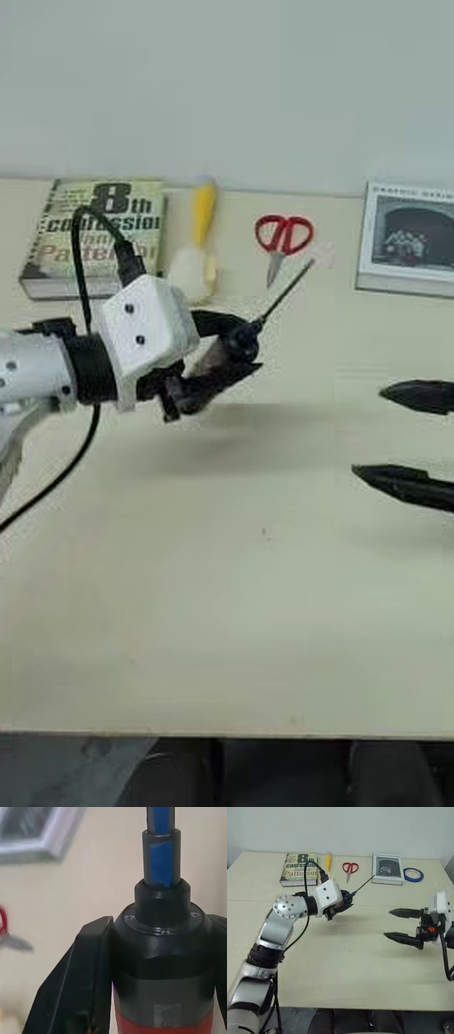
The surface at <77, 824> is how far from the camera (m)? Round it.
The depth is 0.41m.
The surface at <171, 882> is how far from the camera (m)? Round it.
The depth is 0.08m.
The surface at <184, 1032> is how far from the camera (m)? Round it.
The depth is 0.09m.
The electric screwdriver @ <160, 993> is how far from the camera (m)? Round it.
The depth is 0.08m.
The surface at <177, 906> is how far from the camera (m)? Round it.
The depth is 0.08m.
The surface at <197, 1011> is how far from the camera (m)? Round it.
The depth is 0.09m.
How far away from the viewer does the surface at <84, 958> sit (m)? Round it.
0.07m.
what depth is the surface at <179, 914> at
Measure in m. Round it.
About 0.08m from the camera.
